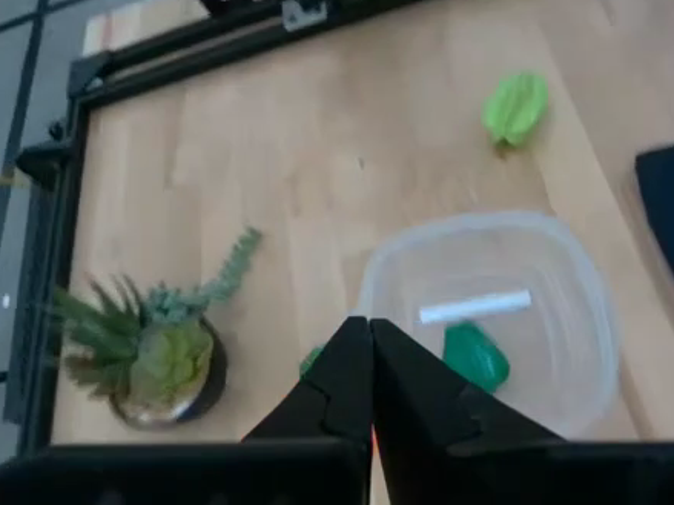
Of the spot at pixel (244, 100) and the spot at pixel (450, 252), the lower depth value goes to the spot at pixel (450, 252).
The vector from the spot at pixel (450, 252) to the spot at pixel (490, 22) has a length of 10.6 inches.
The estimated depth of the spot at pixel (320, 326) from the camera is 17.0 inches.
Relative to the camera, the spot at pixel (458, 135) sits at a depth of 18.7 inches.
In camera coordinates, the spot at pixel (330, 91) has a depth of 21.3 inches.
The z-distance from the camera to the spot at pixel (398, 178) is 18.6 inches.
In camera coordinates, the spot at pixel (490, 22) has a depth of 20.5 inches.
